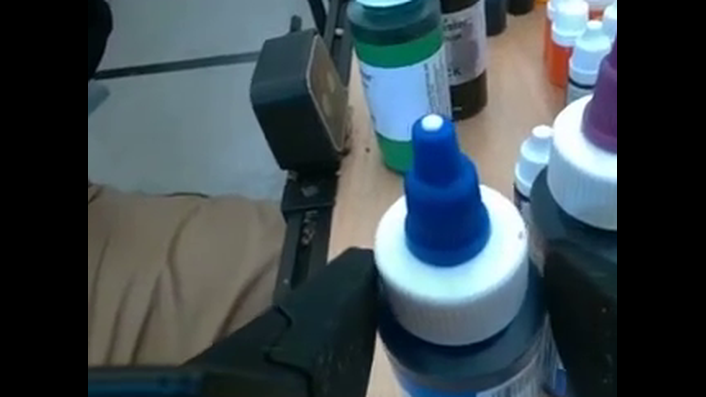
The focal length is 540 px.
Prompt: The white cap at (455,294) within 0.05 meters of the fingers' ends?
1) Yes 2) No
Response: 1) Yes

